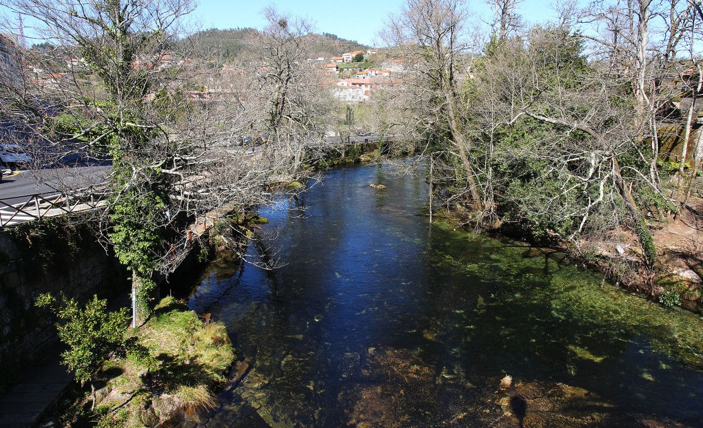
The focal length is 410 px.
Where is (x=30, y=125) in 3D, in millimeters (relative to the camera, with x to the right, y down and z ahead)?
(-7992, -2200, 10156)

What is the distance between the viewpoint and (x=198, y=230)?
53.5ft

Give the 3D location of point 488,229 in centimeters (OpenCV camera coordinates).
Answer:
(674, 75, 2003)

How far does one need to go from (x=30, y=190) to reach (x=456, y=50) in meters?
19.4

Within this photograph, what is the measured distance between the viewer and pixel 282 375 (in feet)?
33.2

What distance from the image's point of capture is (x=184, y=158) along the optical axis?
11.5 meters

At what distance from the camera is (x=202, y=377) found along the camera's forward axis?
968 cm

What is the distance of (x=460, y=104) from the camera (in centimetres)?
2131

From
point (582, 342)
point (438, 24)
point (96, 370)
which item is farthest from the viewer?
point (438, 24)

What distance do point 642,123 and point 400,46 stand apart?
38.7 ft

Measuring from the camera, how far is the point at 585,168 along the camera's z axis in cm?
1611

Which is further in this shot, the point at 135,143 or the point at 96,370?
the point at 135,143

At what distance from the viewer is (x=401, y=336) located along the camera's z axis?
1169 cm

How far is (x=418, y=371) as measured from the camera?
399 inches

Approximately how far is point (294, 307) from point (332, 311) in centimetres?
127

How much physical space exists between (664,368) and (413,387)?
6163 millimetres

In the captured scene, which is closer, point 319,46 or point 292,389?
point 292,389

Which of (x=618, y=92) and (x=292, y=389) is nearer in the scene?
(x=292, y=389)

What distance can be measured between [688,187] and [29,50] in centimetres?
2379

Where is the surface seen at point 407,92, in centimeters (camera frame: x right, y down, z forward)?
(293, -639, 2142)

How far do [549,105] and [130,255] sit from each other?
15005mm

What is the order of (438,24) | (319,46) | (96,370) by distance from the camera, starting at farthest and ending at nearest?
(319,46) > (438,24) > (96,370)

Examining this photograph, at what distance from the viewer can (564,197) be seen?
15695mm
